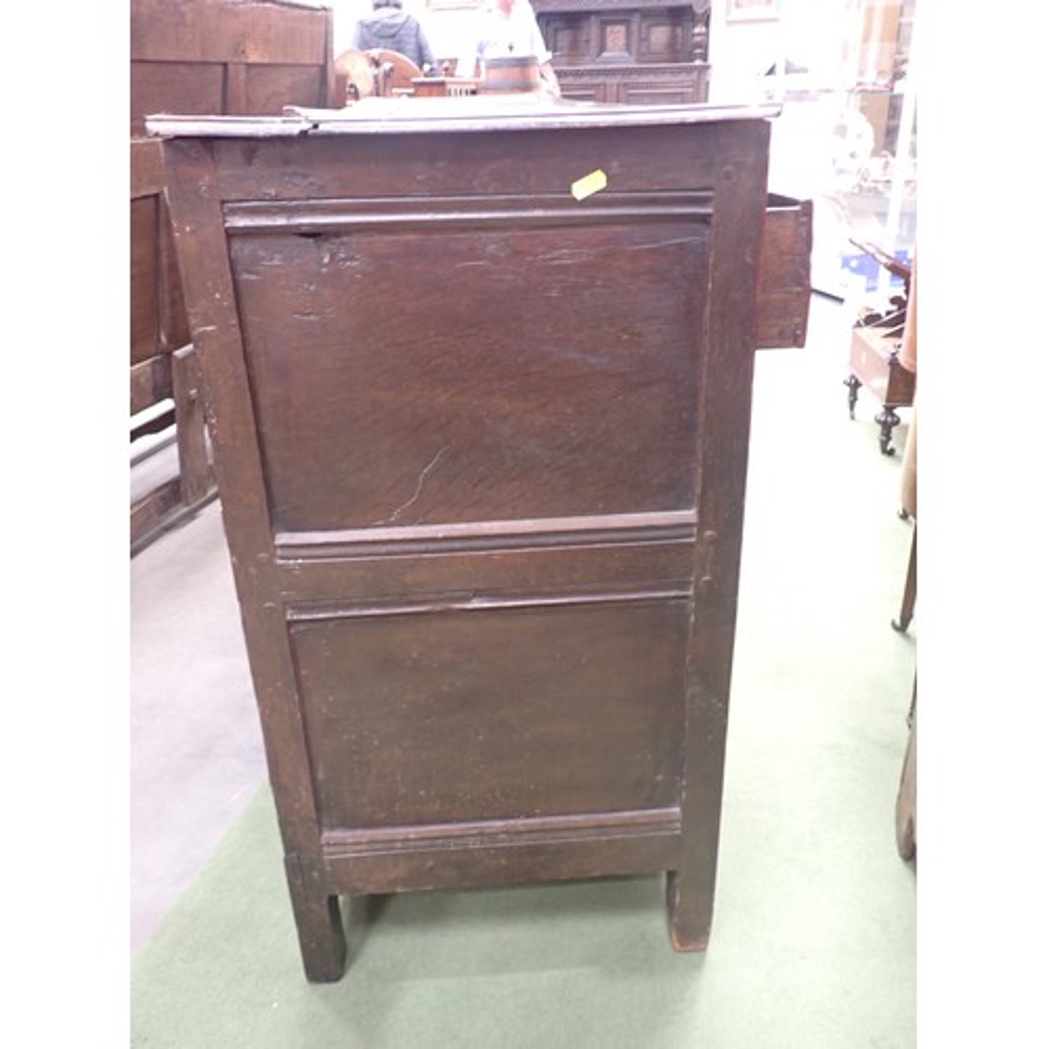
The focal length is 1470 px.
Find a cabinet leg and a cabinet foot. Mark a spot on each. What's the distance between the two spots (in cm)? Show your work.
Cabinet leg: pixel (317, 930), depth ≈ 166.0 cm
Cabinet foot: pixel (689, 911), depth ≈ 169.3 cm
Difference across the image ≈ 42.2 cm
Depth difference = 169.3 − 166.0 = 3.3 cm
Distance = √(difference across the image² + depth difference²) = √(42.2² + 3.3²) = 42.3 cm
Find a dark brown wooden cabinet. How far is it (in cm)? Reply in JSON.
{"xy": [485, 481], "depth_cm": 144.2}
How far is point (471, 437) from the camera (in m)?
1.423
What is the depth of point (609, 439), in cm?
143.4
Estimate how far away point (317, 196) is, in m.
1.314
